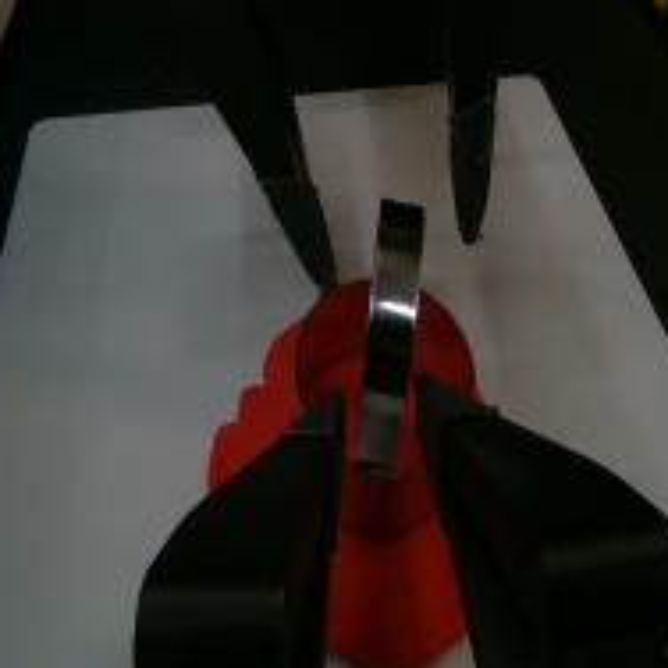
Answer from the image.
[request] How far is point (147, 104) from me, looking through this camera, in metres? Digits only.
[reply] 0.283
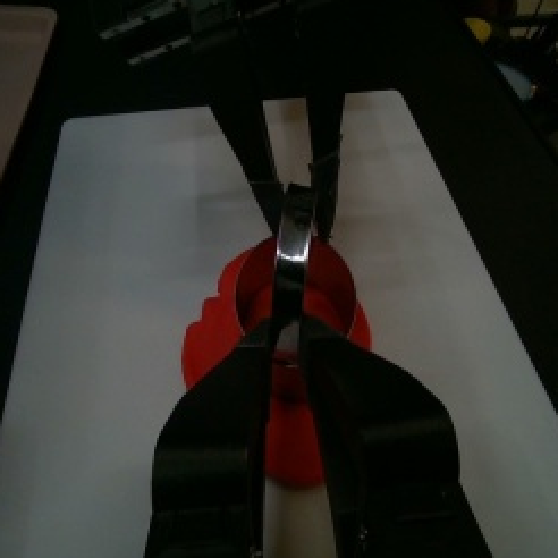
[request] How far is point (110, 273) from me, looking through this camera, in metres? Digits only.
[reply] 0.198
